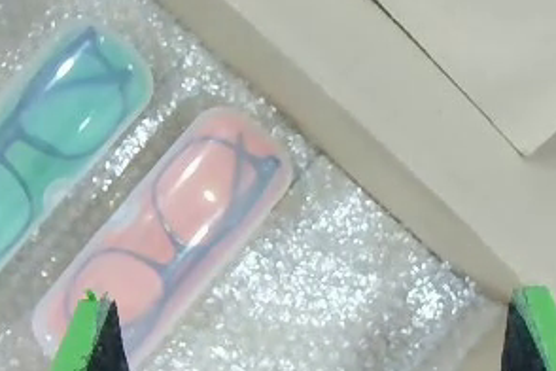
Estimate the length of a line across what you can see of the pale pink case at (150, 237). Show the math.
Real size ~ 6.4 cm
Edges: (118, 209), (206, 287)
Size in pixels = sqrt((206 - 118)**2 + (287 - 209)**2) = 118 px
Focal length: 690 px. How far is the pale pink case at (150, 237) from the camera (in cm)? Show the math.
Distance = focal length * real size / size in pixels = 690 * 6.4 / 118 = 37.4 cm
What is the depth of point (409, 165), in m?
0.30
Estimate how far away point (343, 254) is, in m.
0.38
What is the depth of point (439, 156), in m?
0.32
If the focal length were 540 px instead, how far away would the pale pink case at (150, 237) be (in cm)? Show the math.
Distance = focal length * real size / size in pixels = 540 * 6.4 / 118 = 29.3 cm
